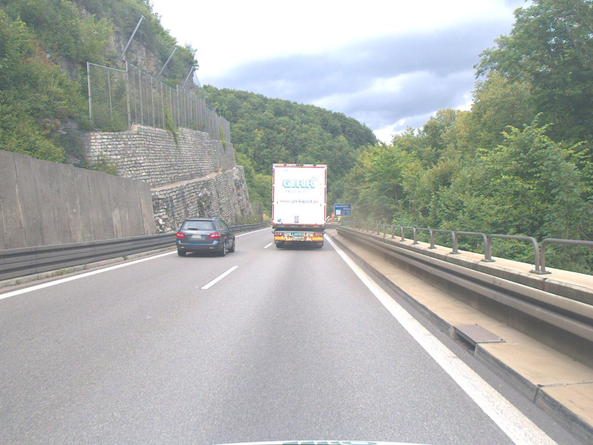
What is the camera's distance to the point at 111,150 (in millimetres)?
28840

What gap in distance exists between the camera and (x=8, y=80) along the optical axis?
71.6 feet

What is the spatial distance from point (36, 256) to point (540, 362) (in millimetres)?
12502

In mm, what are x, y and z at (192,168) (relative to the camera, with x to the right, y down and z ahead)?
(-7901, -3946, 45665)

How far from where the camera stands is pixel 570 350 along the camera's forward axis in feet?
20.1

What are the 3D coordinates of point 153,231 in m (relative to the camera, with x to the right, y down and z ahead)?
(-6.64, 0.38, 27.80)

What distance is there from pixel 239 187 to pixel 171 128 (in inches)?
1262

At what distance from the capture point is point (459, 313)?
883cm

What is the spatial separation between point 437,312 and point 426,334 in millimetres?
1133

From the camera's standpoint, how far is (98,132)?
28.4 meters

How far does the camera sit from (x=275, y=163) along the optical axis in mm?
27473

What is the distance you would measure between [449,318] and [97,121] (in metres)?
24.5

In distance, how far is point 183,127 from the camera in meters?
46.4

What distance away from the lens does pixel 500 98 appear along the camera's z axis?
4546 cm

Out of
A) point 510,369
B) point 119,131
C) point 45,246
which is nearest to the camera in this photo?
point 510,369

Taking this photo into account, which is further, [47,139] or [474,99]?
[474,99]

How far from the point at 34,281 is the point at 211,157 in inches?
1726

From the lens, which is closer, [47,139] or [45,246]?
[45,246]

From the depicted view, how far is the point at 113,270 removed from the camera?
1685 centimetres

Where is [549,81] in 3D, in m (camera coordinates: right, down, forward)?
(15.46, -8.20, 36.46)

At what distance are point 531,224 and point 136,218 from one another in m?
17.2

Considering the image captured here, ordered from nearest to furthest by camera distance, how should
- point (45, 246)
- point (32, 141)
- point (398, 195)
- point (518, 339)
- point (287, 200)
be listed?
point (518, 339), point (45, 246), point (32, 141), point (287, 200), point (398, 195)

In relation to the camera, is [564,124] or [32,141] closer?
[32,141]
